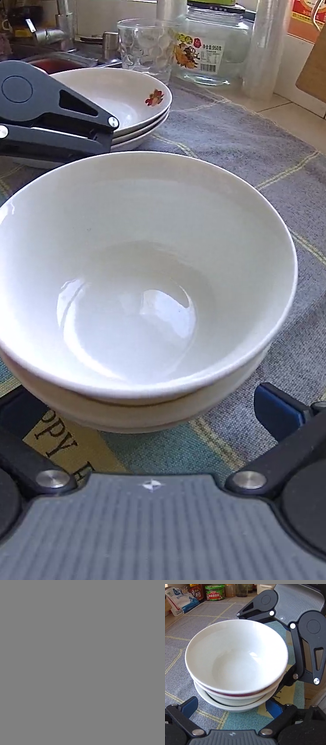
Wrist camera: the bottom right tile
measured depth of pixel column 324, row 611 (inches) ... 4.2
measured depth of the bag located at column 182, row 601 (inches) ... 16.0
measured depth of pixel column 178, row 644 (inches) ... 10.5
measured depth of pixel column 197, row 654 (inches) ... 5.0
